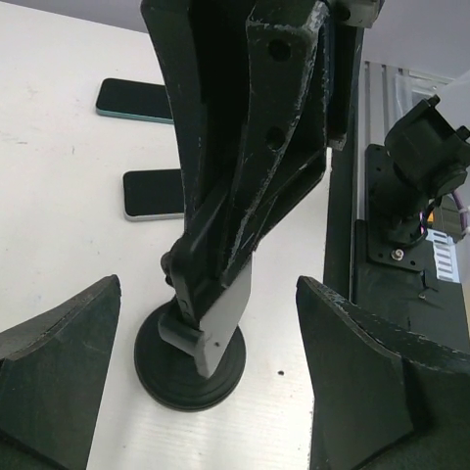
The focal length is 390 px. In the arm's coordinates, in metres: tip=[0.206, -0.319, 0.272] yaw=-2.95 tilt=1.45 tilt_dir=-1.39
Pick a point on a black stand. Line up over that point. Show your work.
Black stand: pixel (166, 371)
Going straight down, the gripper lands at: (198, 326)
Offset right in the picture: about -0.016 m
Offset up in the picture: about 0.024 m (as if seen from straight overhead; perspective puts the point's pixel below the landing spot)
Picture right, in the arm's axes = (cos(yaw), sin(yaw)) = (cos(-2.95), sin(-2.95)) = (-0.982, -0.190)
Picture up, in the arm's axes = (-sin(yaw), cos(yaw)) = (0.190, -0.982)
Move = offset right * picture right + offset up * picture up = -0.016 * (-0.982, -0.190) + 0.024 * (0.190, -0.982) = (0.020, -0.021) m
Goal = tip + move = (0.206, -0.319) + (0.020, -0.021) = (0.226, -0.340) m
Length of the move = sqrt(0.020^2 + (-0.021)^2) = 0.029 m
Lined up before moving (within 0.02 m)? 0.029 >= 0.02, so no
